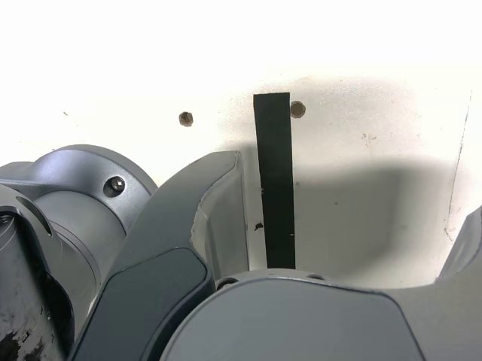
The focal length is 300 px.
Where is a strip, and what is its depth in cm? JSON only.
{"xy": [275, 181], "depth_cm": 18.2}
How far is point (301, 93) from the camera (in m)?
0.16
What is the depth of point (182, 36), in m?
0.15
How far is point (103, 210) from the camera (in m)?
0.18
